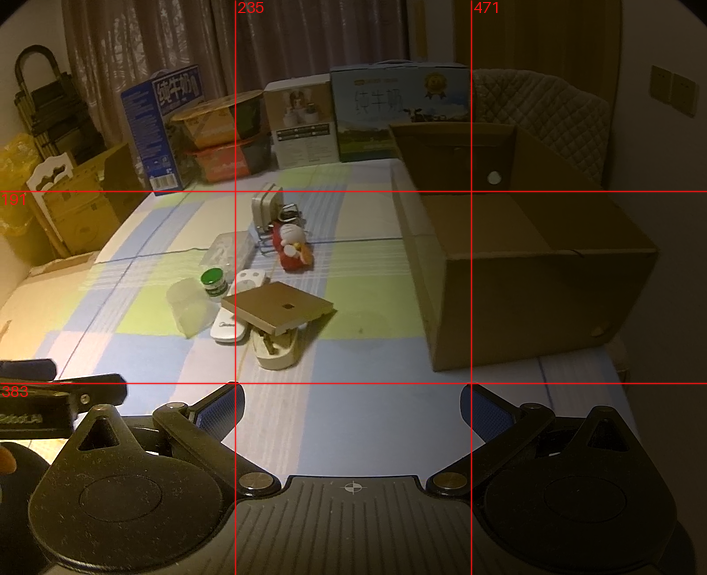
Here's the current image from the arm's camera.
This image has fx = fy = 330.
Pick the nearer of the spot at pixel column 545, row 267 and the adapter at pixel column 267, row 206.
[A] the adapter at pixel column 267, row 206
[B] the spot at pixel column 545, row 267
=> B
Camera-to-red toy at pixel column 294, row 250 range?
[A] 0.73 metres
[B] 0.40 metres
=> B
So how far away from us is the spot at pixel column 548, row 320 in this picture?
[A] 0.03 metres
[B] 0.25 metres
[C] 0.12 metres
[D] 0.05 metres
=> B
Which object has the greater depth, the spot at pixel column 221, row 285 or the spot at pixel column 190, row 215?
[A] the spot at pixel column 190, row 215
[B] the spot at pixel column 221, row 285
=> A
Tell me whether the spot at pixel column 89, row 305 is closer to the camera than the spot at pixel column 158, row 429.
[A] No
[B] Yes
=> A
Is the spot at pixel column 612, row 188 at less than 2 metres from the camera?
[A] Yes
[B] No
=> A
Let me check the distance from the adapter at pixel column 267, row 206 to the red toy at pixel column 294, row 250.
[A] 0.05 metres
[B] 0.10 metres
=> B
